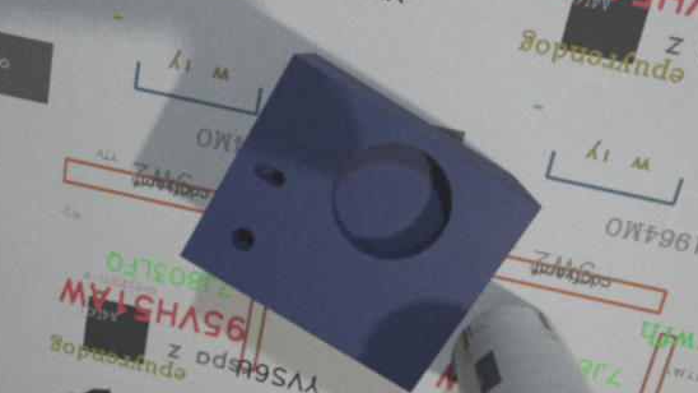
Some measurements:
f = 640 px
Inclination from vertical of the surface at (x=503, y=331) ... 0 degrees
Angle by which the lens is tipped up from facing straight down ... 14 degrees
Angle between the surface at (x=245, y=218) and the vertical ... 90 degrees
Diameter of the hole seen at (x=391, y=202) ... 2 inches
